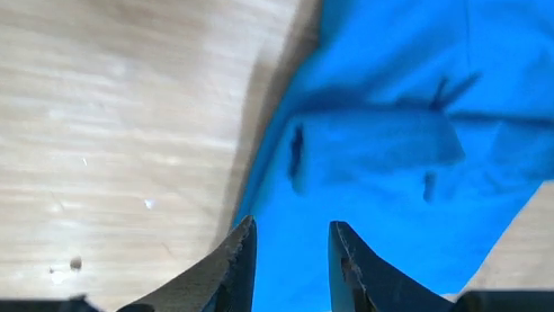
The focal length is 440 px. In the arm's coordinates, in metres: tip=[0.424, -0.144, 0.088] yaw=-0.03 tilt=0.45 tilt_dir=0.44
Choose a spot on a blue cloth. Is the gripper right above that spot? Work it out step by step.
Blue cloth: pixel (477, 17)
Where the gripper would land: (230, 117)
Gap right in the image ≈ 0.111 m
Gap up in the image ≈ 0.039 m
Image right, in the arm's axes = (cos(yaw), sin(yaw)) = (cos(-0.03), sin(-0.03)) = (1.000, -0.030)
Image up, in the arm's axes = (-sin(yaw), cos(yaw)) = (0.030, 1.000)
Move = gap right × image right + gap up × image up = 0.111 × (1.000, -0.030) + 0.039 × (0.030, 1.000) = (0.112, 0.036) m
New position = tip + move = (0.424, -0.144) + (0.112, 0.036) = (0.536, -0.108) m
Distance to move = √(0.112² + 0.036²) = 0.118 m
Lined up (within 0.02 m)? 0.118 ≥ 0.02, so no
